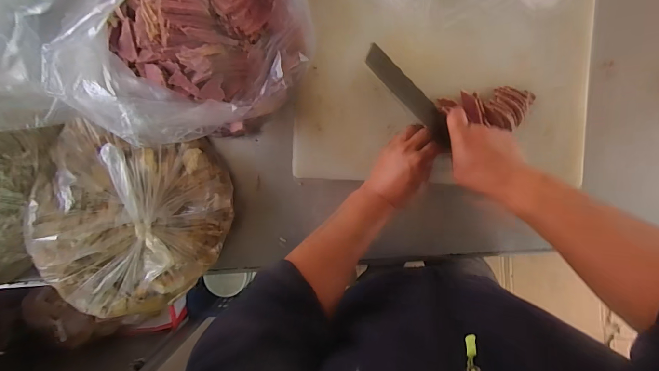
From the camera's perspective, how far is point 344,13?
1.662ft

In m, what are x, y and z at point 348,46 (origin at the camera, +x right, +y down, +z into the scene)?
(0.030, -0.207, 0.524)

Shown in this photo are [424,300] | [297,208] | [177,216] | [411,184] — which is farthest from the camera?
[297,208]

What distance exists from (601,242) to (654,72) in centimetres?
40.0

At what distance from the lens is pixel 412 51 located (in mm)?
531

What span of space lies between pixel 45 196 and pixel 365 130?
17.28 inches

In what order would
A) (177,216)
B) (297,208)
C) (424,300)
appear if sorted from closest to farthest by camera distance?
(424,300), (177,216), (297,208)

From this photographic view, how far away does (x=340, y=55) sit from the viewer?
0.529 metres

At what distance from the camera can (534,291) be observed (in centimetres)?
129.7

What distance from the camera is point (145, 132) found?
0.423m

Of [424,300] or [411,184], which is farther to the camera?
[411,184]

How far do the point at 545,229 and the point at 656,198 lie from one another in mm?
361

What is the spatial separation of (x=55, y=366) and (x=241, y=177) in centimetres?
90.1

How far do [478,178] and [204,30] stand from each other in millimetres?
389

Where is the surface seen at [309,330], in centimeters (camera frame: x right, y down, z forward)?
(-1.8, 13.1, 31.8)

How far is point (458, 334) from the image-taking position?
0.315 meters

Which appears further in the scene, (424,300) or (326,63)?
(326,63)

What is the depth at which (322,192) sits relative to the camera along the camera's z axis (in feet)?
1.841

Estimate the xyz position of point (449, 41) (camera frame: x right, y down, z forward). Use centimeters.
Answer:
(18.4, -22.0, 52.5)

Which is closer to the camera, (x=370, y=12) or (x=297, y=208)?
(x=370, y=12)

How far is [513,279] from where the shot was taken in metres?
1.338

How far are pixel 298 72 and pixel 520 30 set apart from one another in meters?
0.334

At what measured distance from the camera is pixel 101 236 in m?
0.484
